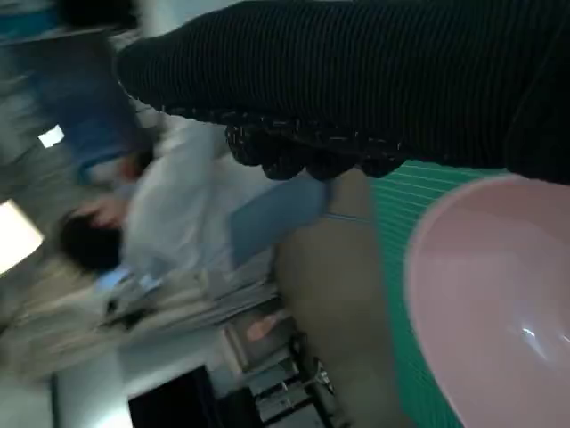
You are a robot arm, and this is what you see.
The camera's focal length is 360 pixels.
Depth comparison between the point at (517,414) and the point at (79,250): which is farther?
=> The point at (79,250)
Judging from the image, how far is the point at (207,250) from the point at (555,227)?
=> About 886 mm
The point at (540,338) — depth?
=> About 227 mm
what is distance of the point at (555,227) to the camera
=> About 198 mm
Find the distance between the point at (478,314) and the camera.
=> About 249 mm
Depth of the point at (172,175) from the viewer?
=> About 875 mm
